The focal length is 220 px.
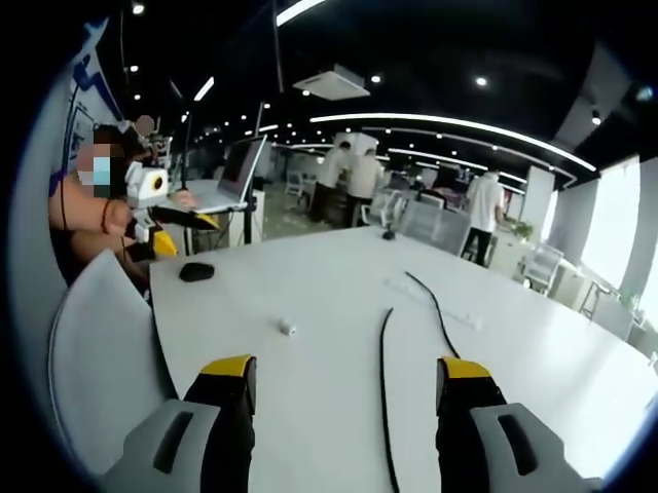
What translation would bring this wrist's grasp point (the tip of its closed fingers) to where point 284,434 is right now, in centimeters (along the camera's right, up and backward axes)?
(-6.9, -15.6, -6.7)

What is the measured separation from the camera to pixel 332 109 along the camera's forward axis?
4.564 m

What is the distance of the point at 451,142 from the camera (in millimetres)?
4641

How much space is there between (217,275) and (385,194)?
292.0 cm

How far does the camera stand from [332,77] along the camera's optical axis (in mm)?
2277

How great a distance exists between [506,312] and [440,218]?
30.40 inches

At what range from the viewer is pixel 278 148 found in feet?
16.838

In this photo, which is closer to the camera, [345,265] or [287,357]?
[287,357]

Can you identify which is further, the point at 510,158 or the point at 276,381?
the point at 510,158

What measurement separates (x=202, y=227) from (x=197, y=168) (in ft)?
16.775

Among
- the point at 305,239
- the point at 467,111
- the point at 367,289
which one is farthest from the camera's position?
the point at 467,111

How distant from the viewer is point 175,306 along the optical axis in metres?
0.358

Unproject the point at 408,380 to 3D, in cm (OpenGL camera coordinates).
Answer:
(11.6, -20.5, -30.2)

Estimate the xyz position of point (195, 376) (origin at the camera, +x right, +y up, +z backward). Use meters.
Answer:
(-0.208, -0.178, -0.234)

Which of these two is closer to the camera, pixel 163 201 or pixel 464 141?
pixel 163 201

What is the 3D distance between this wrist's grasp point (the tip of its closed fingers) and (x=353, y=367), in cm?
23.2

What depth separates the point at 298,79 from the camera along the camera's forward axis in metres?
2.655

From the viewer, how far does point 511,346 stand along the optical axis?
38.1cm

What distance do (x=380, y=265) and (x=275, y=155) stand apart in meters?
5.475

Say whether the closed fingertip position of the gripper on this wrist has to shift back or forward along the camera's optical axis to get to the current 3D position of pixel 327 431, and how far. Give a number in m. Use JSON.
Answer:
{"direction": "forward", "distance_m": 0.082}

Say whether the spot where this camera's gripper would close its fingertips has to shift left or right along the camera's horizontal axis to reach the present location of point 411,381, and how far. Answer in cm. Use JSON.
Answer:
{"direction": "right", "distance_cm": 11.7}

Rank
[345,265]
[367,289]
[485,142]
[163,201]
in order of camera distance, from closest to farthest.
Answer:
[163,201], [367,289], [345,265], [485,142]

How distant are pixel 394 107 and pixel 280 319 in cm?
487.5

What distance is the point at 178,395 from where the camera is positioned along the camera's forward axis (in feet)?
0.638

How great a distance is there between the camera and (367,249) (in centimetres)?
88.5

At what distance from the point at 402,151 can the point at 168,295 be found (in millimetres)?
6218

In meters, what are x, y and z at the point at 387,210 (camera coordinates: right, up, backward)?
(0.729, 0.671, -3.124)
